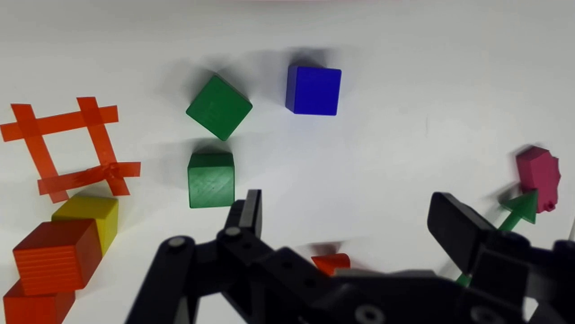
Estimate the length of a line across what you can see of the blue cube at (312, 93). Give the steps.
Physical size ≈ 4.9 cm
Endpoints: (311, 114), (315, 67)
Apparent size = √((315 - 311)² + (114 - 67)²) = 47 px
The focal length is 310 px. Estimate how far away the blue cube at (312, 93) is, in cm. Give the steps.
Distance from the camera = focal length × physical size / apparent size = 310 × 4.9 / 47 = 32.3 cm
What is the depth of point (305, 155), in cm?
40.3
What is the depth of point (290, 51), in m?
0.360
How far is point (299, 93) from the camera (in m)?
0.326
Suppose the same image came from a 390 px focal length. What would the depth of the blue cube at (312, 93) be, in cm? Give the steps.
Distance from the camera = focal length × physical size / apparent size = 390 × 4.9 / 47 = 40.7 cm
